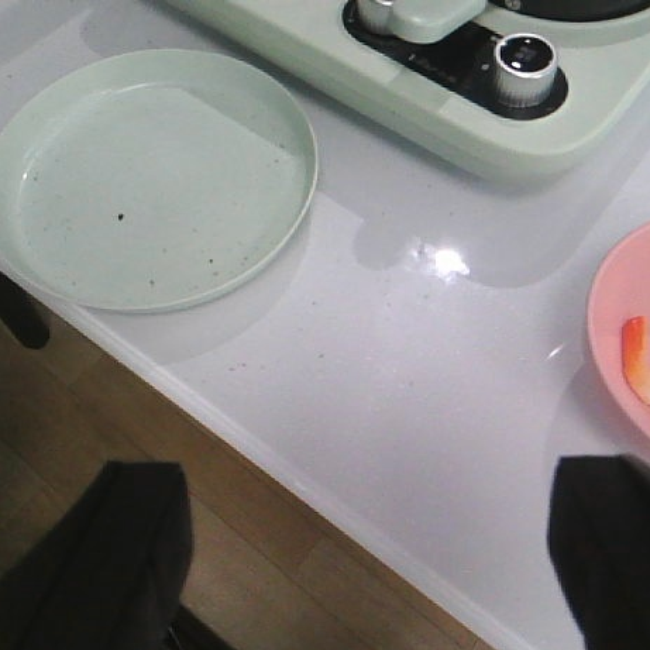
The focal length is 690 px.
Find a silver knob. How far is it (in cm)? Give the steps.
Position in the image: (523, 55)
Endpoints: (525, 34), (525, 106)
Apparent size = 106 - 34 = 72 px
Real size: about 3.5 cm
Distance from the camera = focal length * real size / apparent size = 690 * 3.5 / 72 = 33.5 cm
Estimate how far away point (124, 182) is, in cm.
40.3
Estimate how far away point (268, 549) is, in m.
1.06
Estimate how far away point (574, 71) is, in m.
0.36
